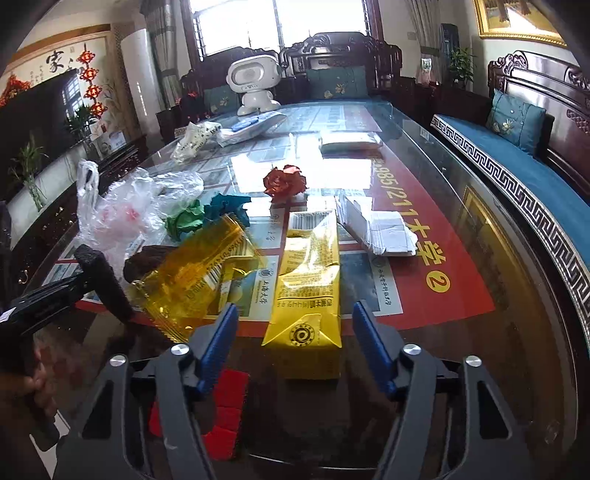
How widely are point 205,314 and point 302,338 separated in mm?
109

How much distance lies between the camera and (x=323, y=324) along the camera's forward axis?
9.8cm

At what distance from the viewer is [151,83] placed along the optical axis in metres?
1.52

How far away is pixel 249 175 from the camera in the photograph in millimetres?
363

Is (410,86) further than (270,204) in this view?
Yes

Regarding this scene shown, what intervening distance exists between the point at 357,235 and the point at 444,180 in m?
0.23

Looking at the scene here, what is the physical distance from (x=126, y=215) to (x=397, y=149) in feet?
1.51

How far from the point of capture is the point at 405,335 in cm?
13.9

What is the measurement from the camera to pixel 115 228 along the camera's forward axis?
17.4cm

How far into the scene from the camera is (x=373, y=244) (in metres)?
0.19

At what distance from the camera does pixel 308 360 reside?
10.0cm

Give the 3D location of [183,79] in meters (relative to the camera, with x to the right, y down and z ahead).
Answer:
(-1.160, -1.760, 1.679)

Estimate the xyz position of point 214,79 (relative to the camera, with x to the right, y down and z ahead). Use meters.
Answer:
(-0.777, -1.646, 1.675)

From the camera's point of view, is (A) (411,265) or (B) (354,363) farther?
(A) (411,265)

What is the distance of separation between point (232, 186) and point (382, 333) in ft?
1.05

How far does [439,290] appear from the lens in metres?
0.16

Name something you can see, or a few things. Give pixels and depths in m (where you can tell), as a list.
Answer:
- glass table (460,229)
- blue cushioned bench (517,177)
- yellow carton (308,281): 0.121 m
- white folded paper (380,229): 0.199 m
- red stool (225,413): 0.106 m
- amber plastic wrapper (200,273): 0.142 m
